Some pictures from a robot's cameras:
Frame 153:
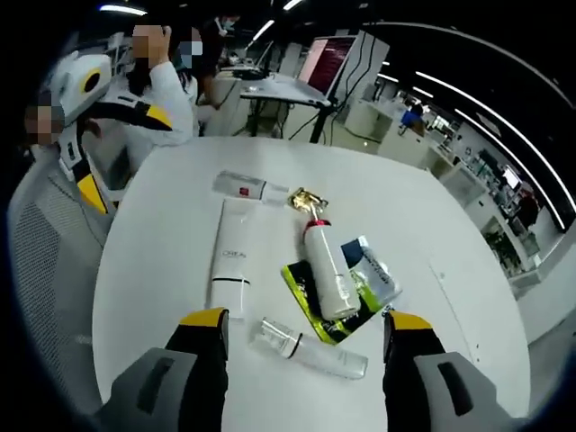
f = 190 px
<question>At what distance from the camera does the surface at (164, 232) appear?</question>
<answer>220 mm</answer>
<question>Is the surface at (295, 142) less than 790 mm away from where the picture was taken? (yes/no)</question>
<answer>Yes</answer>
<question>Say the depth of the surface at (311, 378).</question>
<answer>153 mm</answer>
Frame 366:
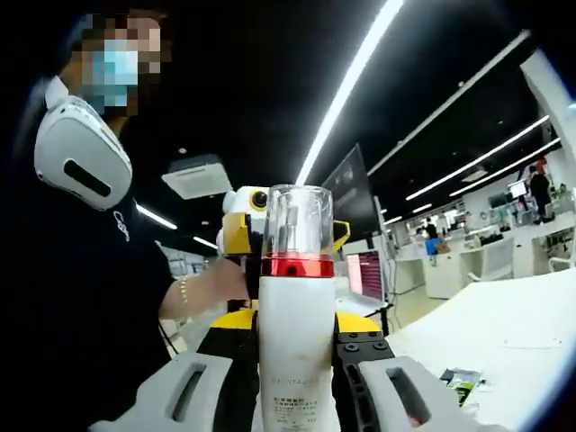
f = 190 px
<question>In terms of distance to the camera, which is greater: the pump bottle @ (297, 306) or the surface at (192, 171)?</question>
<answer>The surface at (192, 171)</answer>
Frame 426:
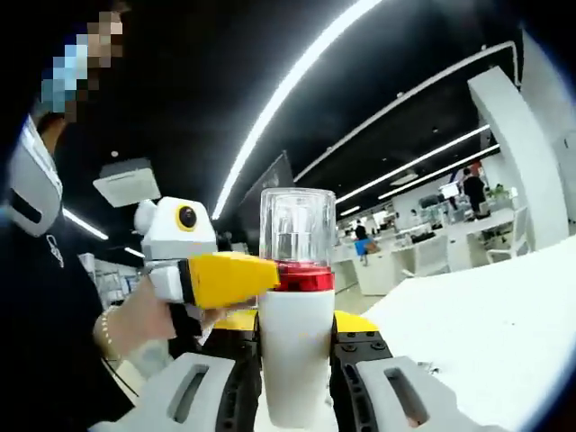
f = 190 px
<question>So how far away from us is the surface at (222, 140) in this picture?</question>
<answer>2340 mm</answer>
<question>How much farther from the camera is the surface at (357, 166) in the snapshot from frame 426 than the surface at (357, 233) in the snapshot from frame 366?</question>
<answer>3563 mm</answer>
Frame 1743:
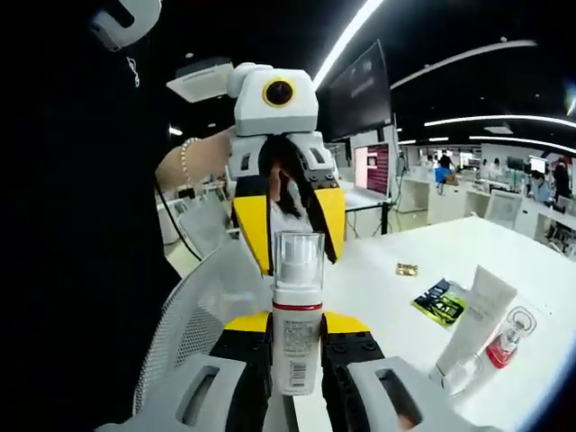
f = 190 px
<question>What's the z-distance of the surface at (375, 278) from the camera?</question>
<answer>454 mm</answer>
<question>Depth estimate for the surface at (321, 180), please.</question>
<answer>128 mm</answer>
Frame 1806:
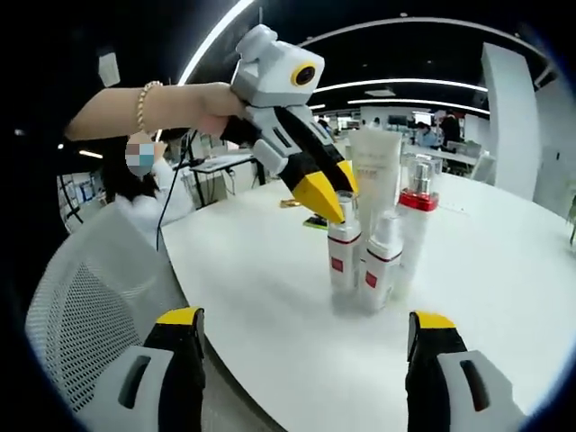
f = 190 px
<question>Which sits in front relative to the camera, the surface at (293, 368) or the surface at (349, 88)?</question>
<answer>The surface at (293, 368)</answer>
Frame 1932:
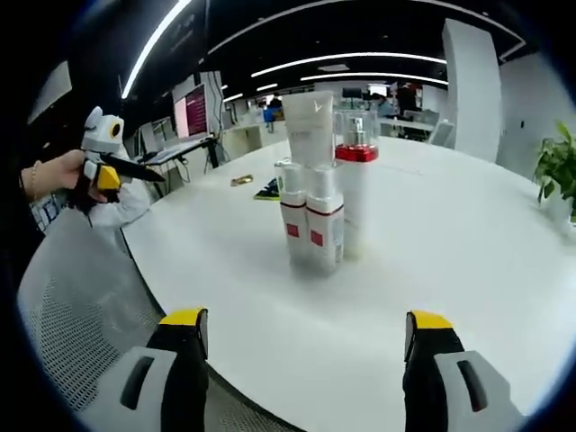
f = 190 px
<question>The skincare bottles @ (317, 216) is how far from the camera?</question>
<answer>166 mm</answer>
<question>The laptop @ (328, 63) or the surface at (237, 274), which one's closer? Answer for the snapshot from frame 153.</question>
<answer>The surface at (237, 274)</answer>
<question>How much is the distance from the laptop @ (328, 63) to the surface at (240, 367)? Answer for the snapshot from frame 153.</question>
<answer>736 mm</answer>
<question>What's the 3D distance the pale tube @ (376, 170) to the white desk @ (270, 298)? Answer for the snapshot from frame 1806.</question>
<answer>198 mm</answer>
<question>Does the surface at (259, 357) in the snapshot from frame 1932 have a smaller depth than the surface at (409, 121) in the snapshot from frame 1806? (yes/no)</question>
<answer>Yes</answer>
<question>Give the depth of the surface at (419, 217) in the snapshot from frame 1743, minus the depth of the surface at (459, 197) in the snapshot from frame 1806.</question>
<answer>2631 mm</answer>
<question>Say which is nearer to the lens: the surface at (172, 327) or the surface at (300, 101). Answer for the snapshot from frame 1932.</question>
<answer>The surface at (172, 327)</answer>
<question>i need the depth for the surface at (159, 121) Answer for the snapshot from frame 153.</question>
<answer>171 mm</answer>
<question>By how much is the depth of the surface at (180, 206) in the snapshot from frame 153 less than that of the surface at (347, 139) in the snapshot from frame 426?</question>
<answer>2827 mm</answer>
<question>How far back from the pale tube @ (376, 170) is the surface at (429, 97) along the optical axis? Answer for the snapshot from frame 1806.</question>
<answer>3232 mm</answer>
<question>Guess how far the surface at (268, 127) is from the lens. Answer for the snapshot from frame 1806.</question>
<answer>145 mm</answer>
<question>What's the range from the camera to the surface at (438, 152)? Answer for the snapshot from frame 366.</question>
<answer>3143 mm</answer>
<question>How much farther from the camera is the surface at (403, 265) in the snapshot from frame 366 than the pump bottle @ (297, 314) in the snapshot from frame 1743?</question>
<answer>3350 mm</answer>
